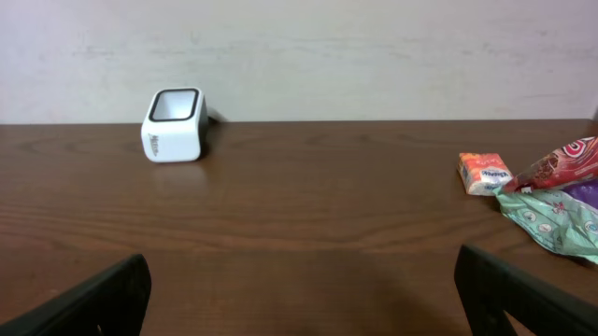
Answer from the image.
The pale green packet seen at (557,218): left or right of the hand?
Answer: right
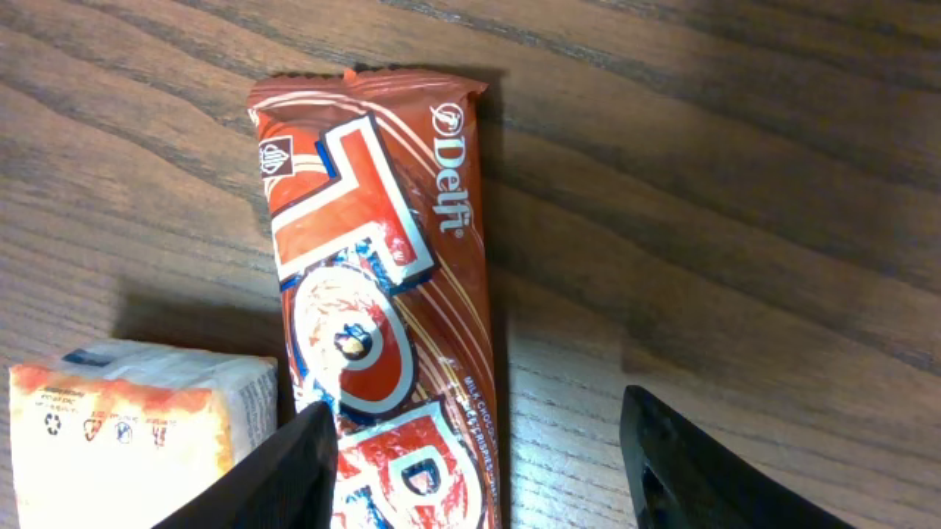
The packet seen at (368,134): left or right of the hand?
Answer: left
